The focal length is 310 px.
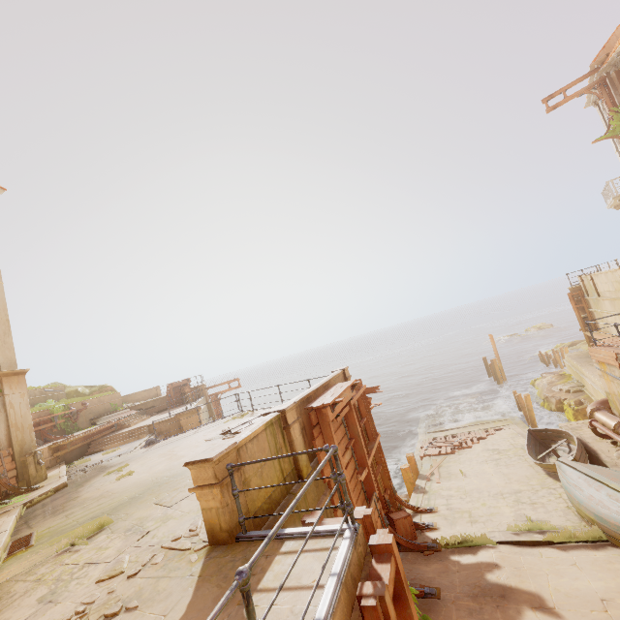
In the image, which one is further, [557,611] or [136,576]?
[557,611]

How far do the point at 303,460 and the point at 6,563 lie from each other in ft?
19.1

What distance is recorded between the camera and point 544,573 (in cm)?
676

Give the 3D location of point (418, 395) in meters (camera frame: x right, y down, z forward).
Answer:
(14.26, 11.22, 40.56)

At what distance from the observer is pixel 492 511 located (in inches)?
388

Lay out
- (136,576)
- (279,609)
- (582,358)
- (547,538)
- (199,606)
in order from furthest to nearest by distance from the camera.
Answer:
(582,358) → (547,538) → (136,576) → (199,606) → (279,609)

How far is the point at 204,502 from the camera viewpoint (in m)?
4.41

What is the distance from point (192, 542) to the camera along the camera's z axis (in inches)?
182

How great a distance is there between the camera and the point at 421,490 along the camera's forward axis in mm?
12883

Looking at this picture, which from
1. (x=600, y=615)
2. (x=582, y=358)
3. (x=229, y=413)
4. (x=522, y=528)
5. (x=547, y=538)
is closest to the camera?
(x=600, y=615)

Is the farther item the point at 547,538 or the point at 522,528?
the point at 522,528

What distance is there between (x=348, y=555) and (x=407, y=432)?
92.2 ft

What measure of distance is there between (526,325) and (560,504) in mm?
85195

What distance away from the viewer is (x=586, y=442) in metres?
11.5

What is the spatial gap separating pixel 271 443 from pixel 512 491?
1021 cm

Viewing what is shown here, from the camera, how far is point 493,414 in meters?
24.6

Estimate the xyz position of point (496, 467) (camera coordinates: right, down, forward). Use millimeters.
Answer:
(8342, 7042, 13867)

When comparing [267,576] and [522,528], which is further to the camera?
[522,528]

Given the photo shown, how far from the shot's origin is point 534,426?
1992cm

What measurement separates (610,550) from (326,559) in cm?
831

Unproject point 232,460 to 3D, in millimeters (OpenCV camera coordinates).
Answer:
(-1173, 2295, 4723)

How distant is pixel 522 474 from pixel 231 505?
13.1 m

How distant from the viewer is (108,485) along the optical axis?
9.33m
